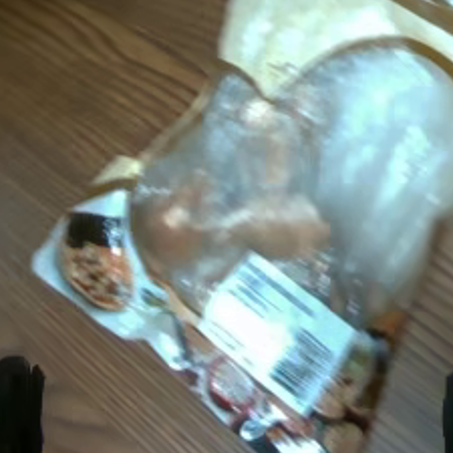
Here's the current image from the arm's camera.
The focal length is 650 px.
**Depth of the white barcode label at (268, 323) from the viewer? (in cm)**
23.2

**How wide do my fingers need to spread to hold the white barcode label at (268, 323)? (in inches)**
2.0

